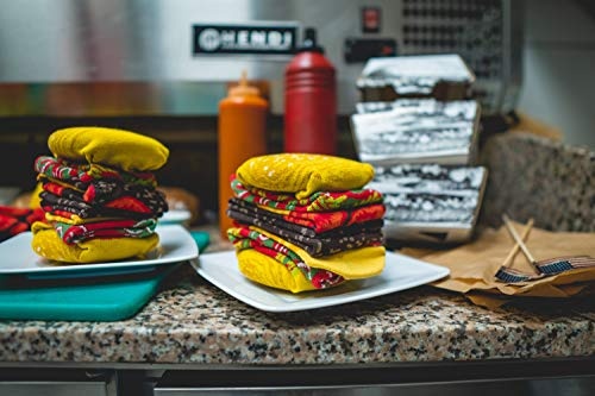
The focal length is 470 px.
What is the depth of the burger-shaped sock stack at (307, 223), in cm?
49.8
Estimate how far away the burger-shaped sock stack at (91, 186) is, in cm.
51.5
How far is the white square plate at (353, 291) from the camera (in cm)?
52.1
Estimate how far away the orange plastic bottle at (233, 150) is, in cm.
77.7
